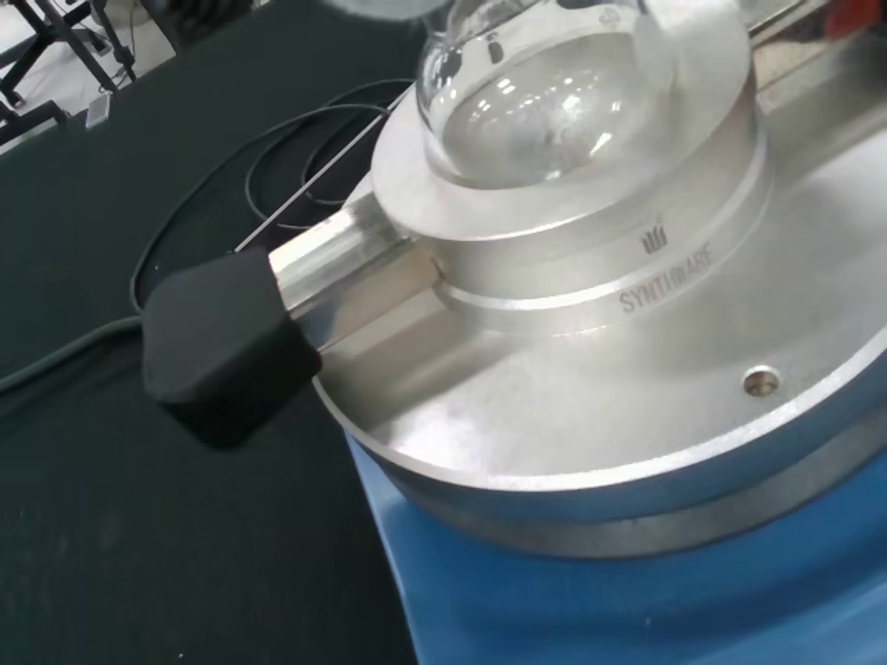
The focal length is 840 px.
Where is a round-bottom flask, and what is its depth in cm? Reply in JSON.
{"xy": [555, 83], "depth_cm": 16.1}
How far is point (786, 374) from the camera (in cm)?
13.8
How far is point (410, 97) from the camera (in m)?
0.191
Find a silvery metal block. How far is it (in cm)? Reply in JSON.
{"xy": [582, 265], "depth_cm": 15.0}
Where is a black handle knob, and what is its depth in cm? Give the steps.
Location: (223, 348)
Edges: (145, 390), (289, 316)
Apparent size = sqrt((289 - 145)^2 + (390 - 316)^2) = 162 px
True size ≈ 3.0 cm
Depth = focal length * true size / apparent size = 840 * 3.0 / 162 = 15.6 cm
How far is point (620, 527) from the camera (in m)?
0.152
